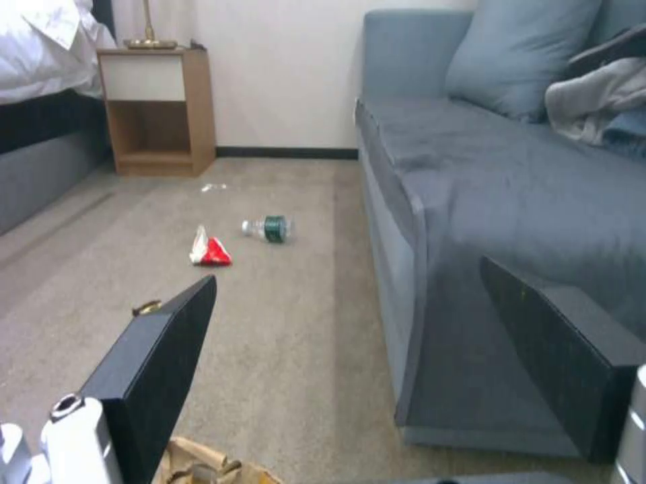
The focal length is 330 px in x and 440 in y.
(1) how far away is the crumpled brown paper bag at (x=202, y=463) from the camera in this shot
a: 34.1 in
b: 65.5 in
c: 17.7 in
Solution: c: 17.7 in
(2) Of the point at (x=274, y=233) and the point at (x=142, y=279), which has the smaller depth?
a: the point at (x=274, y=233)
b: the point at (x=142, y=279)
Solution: b: the point at (x=142, y=279)
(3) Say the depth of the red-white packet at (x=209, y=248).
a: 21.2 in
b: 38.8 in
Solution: b: 38.8 in
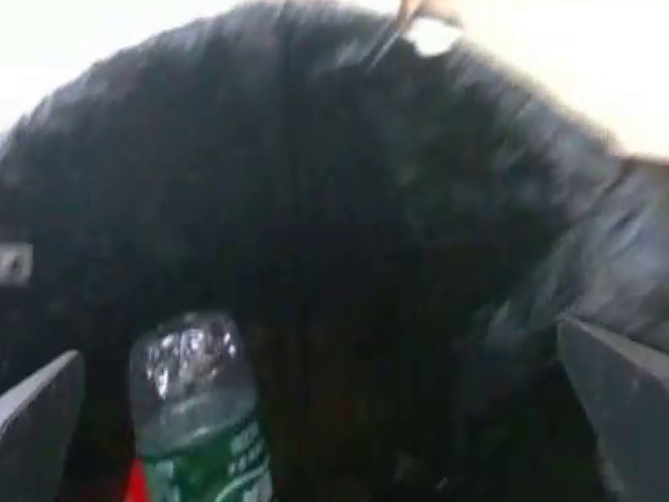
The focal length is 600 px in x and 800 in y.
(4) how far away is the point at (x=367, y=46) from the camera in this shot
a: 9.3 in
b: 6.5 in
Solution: a: 9.3 in
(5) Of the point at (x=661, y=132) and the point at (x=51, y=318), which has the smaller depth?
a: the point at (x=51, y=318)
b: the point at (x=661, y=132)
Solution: a: the point at (x=51, y=318)
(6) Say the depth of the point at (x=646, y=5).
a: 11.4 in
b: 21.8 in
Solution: b: 21.8 in
